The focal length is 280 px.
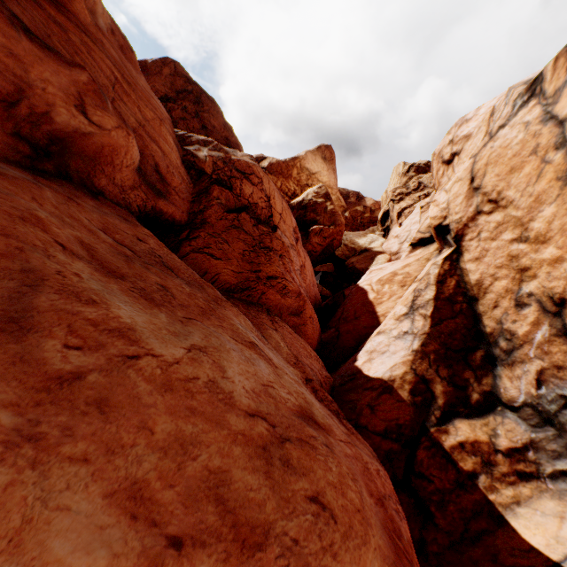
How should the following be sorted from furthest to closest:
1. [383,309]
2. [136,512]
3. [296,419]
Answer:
[383,309]
[296,419]
[136,512]

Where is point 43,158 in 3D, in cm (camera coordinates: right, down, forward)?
(-791, -414, 936)

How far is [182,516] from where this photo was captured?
3.70 m

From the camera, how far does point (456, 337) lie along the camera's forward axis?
12.4 metres

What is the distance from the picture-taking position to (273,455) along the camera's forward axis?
501 cm

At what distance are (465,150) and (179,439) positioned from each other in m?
18.9

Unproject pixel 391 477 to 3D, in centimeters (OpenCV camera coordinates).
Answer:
(380, 686, 1000)

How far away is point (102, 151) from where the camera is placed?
1053 centimetres

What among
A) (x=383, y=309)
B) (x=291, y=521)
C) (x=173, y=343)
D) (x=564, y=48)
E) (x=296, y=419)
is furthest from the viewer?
(x=383, y=309)

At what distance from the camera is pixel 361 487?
5906 millimetres

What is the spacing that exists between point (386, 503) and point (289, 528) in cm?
347

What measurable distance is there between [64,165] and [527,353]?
1811 centimetres

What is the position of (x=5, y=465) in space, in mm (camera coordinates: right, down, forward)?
(-2801, 1836, 2859)

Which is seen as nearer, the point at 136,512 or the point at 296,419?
the point at 136,512

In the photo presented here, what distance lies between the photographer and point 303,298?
1636 centimetres

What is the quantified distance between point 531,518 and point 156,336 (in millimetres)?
12349

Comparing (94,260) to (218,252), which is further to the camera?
(218,252)

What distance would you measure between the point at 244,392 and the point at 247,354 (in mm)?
1307

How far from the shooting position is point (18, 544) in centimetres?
264

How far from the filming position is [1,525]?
2.62 m

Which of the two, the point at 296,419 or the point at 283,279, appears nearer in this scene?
the point at 296,419

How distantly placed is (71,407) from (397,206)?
4493cm

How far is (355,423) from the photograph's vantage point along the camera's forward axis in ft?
35.8
